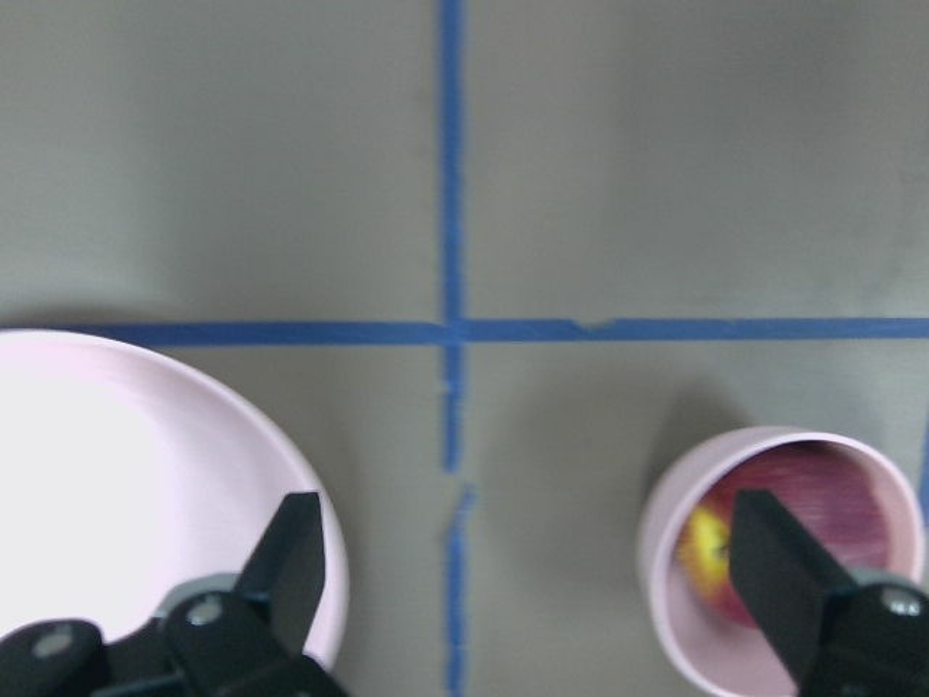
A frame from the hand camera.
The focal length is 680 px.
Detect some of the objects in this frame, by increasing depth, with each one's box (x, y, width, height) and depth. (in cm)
- light pink plate: [0, 331, 348, 336]; 27.4 cm
- red apple: [676, 443, 212, 183]; 27.6 cm
- pink cup: [639, 427, 286, 270]; 29.2 cm

